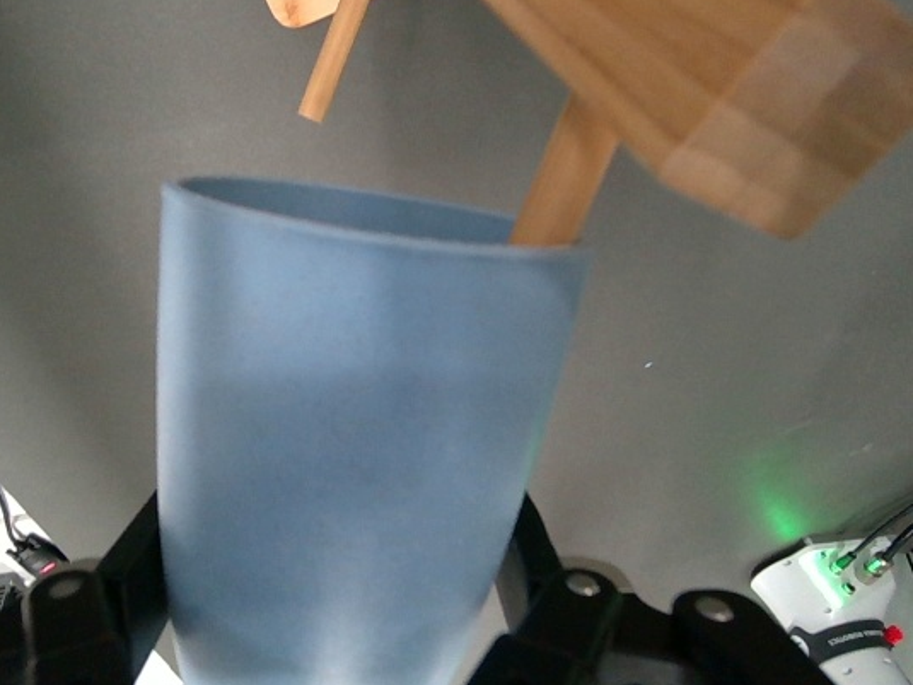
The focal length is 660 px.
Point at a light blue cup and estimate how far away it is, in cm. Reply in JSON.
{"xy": [359, 455], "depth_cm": 9.8}
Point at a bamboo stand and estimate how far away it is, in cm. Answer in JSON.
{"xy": [639, 28], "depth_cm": 8.3}
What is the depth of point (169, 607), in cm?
13.3
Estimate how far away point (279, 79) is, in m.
0.402
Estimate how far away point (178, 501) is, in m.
0.116
